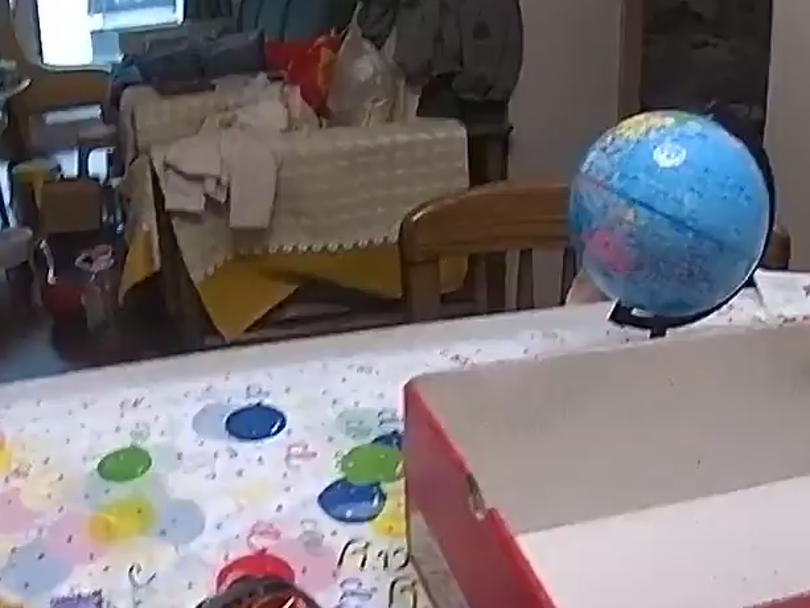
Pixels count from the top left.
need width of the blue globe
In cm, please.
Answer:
Something like 13.6 centimeters.
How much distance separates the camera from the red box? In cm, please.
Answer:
I'd estimate 58.7 centimeters.
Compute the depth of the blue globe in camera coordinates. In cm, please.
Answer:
59.0 centimeters from the camera.
